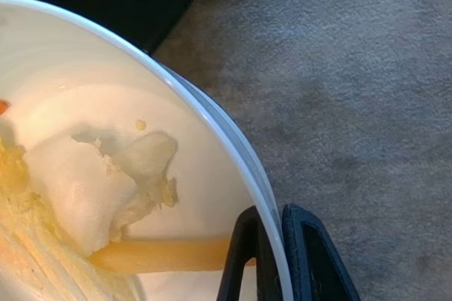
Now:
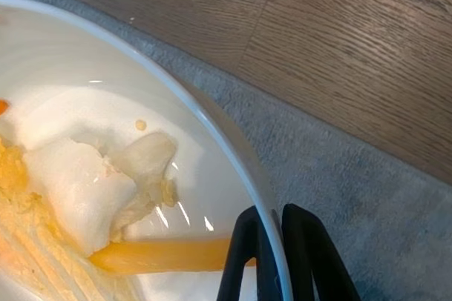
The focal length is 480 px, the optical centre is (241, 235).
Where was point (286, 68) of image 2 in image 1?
out of view
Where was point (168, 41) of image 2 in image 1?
[339, 46]
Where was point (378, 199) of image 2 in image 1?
out of view
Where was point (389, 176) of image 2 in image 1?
out of view
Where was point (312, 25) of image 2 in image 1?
out of view
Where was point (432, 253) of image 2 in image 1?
out of view
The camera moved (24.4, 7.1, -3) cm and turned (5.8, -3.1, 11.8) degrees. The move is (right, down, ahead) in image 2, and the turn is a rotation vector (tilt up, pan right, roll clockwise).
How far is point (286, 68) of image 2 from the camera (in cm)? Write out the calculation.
Match in image 1: out of view, so can't triangulate
Depth ≈ 73.3 cm
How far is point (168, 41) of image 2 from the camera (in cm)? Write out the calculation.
Match in image 1: (339, 46)
Lens distortion: small
Without the rotation = (339, 46) rotated by (-5.8, 3.1, -11.8) degrees = (327, 80)
Parallax in x = 327 - 168 = 159 px
Pixels from centre = 327 - 241 = 86 px
Depth = (focal length × move right - pixels from centre × move ahead) / parallax = (480 × 24.4 - 86 × (-3)) / 159 = (11712 - (-258)) / 159 = 11970 / 159 = 75.3 cm
